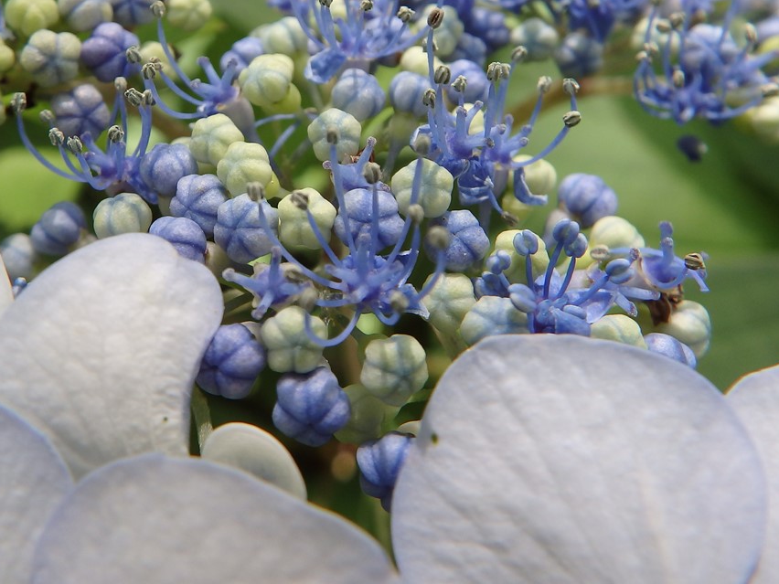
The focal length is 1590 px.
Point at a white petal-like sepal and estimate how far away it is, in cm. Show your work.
Pixel: (107, 349)
Edge pixels: (32, 421), (200, 265)
Size in the image = √((200 - 32)² + (421 - 265)²) = 229 px
Actual size ≈ 1.0 cm
Distance from the camera = focal length · actual size / size in the image = 1590 · 1.0 / 229 = 6.9 cm
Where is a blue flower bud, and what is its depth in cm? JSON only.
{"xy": [310, 407], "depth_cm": 7.3}
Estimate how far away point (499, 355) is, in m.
0.068
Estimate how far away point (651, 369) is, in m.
0.068
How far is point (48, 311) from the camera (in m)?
0.071
